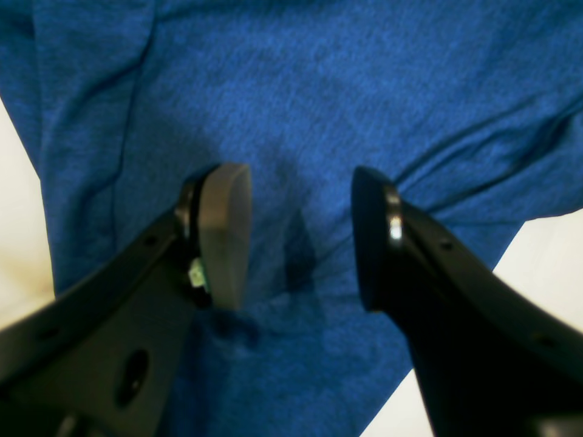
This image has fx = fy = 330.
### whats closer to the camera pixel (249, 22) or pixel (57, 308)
Pixel (57, 308) sits closer.

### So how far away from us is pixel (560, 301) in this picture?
Pixel (560, 301) sits about 0.221 meters away.

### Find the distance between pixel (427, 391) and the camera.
It's roughly 0.078 meters from the lens.

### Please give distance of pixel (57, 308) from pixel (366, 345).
0.175 meters

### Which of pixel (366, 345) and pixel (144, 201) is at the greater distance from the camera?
That's pixel (366, 345).

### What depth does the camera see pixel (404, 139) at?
Around 0.188 meters.

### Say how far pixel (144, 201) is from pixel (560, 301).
About 0.271 meters.

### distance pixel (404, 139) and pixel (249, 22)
They're about 0.104 meters apart.

